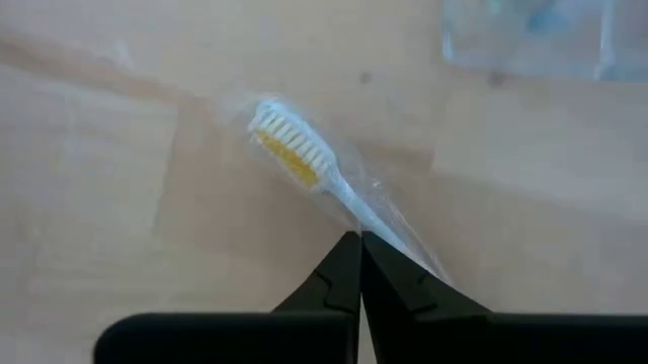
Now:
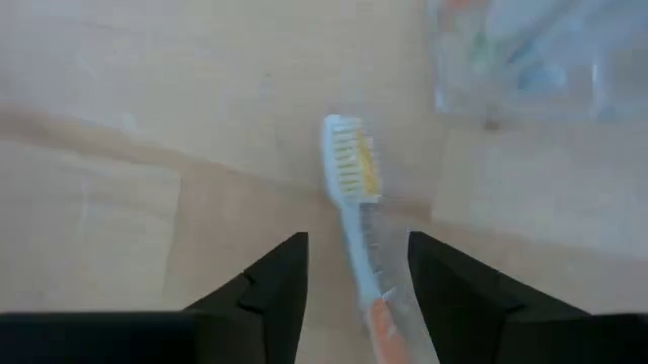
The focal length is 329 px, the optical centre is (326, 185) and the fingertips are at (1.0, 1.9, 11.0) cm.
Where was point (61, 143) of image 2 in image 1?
[47, 70]
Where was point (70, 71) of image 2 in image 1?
out of view
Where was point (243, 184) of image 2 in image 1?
[238, 127]
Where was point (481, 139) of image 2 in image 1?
[485, 91]
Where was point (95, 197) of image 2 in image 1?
[82, 129]
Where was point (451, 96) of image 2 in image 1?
[459, 45]
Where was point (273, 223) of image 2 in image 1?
[268, 167]
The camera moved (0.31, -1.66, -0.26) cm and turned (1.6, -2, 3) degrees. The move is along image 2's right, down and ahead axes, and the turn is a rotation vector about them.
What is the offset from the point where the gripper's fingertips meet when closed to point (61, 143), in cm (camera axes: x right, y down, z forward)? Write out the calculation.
Match in image 1: (47, 70)
Lens distortion: small
Without the rotation = (47, 70) rotated by (-1.6, 2, -3) degrees = (63, 97)
Parallax in y = 97 - 143 = -46 px
Pixels from centre = 97 - 185 = -88 px
Depth = (focal length * move down - pixels from centre * move ahead) / parallax = (329 * (-1.66) - (-88) * (-0.26)) / (-46) = (-546.14 - 22.88) / (-46) = -569.02 / (-46) = 12.4 cm
Right of the camera = (x - centre x) * depth / focal length = (61 - 326) * 12.4 / 329 = -10.0 cm
Down from the camera = (y - centre y) * depth / focal length = (143 - 185) * 12.4 / 329 = -1.6 cm
From the fingertips = (right, down, depth) - fingertips = (-10.0, -1.6, 12.4) - (1.0, 1.9, 11.0) = (-11.0, -3.5, 1.4) cm
Between the fingers? no
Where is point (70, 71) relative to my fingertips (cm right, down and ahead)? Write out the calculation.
Match in image 1: out of view, so can't triangulate
Depth ≈ 12.2 cm
Right of the camera = (x - centre x) * depth / focal length = (70 - 326) * 12.2 / 329 = -9.5 cm
Down from the camera = (y - centre y) * depth / focal length = (71 - 185) * 12.2 / 329 = -4.2 cm
From the fingertips = (right, down, depth) - fingertips = (-9.5, -4.2, 12.2) - (1.0, 1.9, 11.0) = (-10.5, -6.1, 1.2) cm
Between the fingers? no
